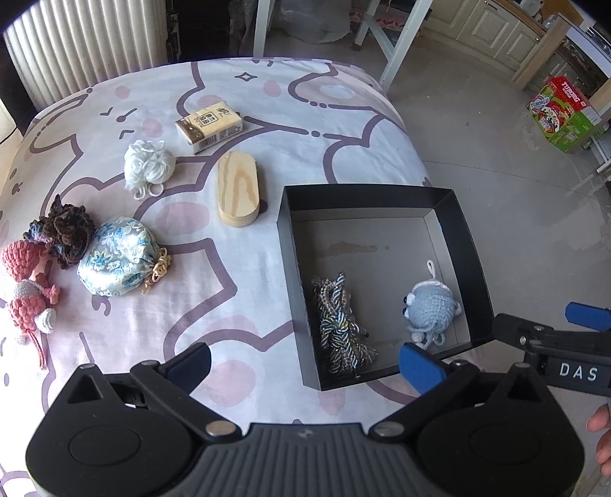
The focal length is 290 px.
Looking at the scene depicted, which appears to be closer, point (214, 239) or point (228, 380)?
point (228, 380)

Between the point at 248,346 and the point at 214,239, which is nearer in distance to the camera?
the point at 248,346

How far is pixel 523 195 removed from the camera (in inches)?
27.94

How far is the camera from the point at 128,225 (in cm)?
25.5

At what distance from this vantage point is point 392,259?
1.057ft

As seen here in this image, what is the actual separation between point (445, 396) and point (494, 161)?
0.967 metres

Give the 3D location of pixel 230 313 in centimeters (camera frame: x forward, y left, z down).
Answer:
(27.3, 7.2, 3.4)

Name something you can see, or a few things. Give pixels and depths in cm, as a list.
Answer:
- blue crochet mouse (432, 306): 26.1 cm
- black box (464, 229): 28.1 cm

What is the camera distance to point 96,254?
235 millimetres

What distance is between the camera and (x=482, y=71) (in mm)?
1028

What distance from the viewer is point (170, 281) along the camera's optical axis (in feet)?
0.886

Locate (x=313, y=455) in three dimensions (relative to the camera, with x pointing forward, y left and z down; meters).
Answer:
(0.052, -0.002, 0.037)

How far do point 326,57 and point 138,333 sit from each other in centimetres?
96.5

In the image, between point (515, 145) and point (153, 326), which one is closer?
point (153, 326)

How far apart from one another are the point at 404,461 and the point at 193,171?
13.90 inches

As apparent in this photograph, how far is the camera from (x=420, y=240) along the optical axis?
1.111ft

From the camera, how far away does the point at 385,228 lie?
0.332 meters

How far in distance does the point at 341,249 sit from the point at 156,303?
0.205 m
